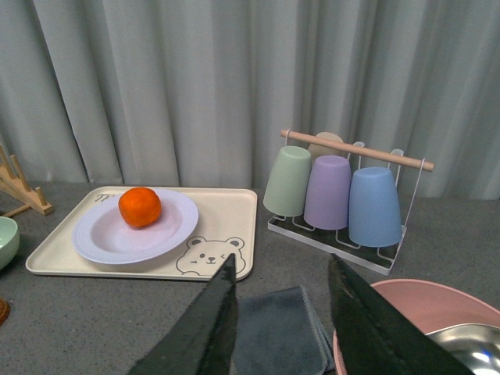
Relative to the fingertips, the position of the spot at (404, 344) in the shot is lower.
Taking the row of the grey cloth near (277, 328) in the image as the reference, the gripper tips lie above it.
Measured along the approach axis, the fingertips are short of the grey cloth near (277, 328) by 18.6 centimeters.
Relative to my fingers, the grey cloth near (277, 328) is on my right.
